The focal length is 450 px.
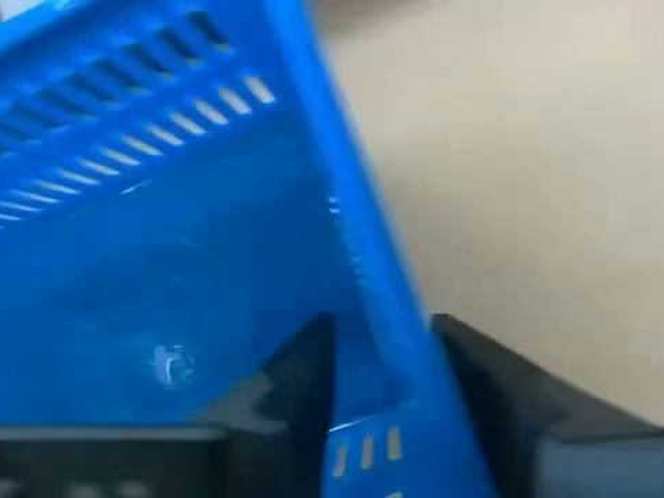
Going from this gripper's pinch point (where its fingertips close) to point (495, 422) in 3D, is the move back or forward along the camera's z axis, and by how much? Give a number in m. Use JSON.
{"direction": "back", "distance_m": 0.039}

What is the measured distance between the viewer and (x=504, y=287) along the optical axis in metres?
0.114

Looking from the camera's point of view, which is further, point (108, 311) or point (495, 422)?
point (108, 311)

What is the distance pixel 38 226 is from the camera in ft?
0.477

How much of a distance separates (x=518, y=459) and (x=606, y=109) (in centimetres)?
9.1

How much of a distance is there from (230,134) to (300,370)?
0.080m

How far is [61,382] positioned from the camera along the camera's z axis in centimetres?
14.4

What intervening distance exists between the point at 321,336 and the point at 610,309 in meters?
0.073

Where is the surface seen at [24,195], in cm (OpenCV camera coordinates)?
(-9.2, -1.6, 13.6)

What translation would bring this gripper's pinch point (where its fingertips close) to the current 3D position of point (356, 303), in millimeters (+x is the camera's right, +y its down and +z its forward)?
(-6, -5, 13)

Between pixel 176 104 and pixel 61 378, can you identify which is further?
pixel 61 378

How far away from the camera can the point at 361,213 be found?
0.232 ft

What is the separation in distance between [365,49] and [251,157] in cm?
4.4

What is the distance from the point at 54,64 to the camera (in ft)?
0.298

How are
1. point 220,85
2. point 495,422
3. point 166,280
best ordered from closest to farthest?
point 495,422 < point 220,85 < point 166,280

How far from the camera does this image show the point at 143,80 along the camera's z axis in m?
0.102

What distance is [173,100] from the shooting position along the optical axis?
0.112 m

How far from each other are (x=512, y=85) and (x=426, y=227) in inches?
1.70

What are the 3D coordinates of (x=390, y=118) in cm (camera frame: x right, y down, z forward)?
(1.6, -3.6, 12.3)

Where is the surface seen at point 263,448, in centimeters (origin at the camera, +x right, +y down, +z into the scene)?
(-0.7, 2.0, 4.5)

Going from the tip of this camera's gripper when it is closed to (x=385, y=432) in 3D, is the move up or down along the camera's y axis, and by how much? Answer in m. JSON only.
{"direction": "down", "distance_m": 0.027}

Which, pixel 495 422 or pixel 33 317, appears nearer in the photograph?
pixel 495 422

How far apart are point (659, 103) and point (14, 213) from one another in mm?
187

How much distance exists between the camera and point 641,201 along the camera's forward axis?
0.353 ft

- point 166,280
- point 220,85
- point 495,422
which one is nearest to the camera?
point 495,422

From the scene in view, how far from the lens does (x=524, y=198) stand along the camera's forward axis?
11.4cm

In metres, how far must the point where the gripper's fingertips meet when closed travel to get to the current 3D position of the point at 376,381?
0.019
